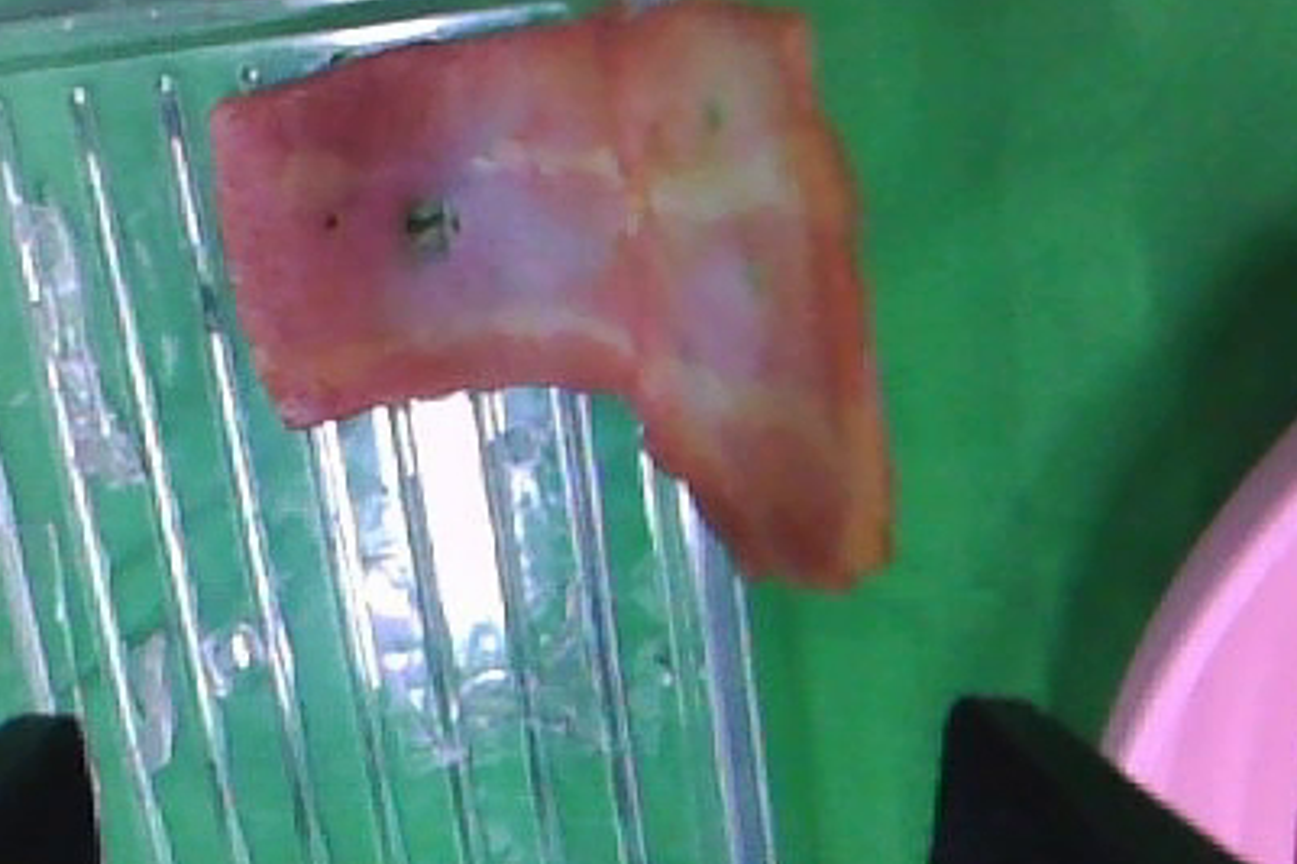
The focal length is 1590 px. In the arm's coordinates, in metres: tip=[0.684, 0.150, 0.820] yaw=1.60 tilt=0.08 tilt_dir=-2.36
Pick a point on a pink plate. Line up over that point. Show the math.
Pink plate: pixel (1208, 739)
Where the gripper would land: (534, 445)
Gap right in the picture ≈ 0.084 m
Gap up in the picture ≈ -0.030 m
Picture right, in the arm's axes = (cos(yaw), sin(yaw)) = (cos(1.60), sin(1.60)) = (-0.029, 1.000)
Picture up, in the arm's axes = (-sin(yaw), cos(yaw)) = (-1.000, -0.029)
Move = gap right × picture right + gap up × picture up = 0.084 × (-0.029, 1.000) + (-0.030) × (-1.000, -0.029) = (0.028, 0.085) m
New position = tip + move = (0.684, 0.150) + (0.028, 0.085) = (0.712, 0.235) m
Length of the move = √(0.028² + 0.085²) = 0.089 m
Lined up before the move (within 0.02 m)? 0.089 ≥ 0.02, so no
